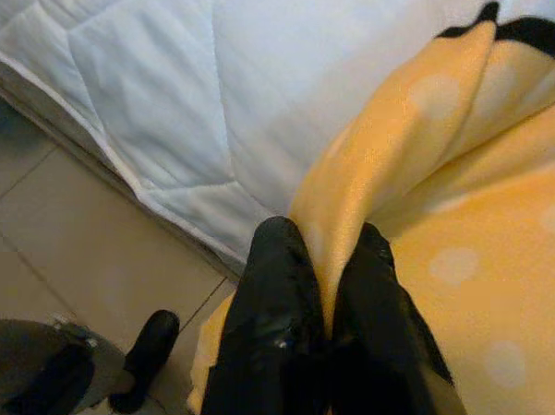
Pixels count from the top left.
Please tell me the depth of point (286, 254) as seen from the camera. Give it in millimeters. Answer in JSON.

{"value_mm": 68}

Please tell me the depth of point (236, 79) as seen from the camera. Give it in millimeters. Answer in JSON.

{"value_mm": 170}

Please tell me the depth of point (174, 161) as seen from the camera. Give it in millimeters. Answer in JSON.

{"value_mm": 210}

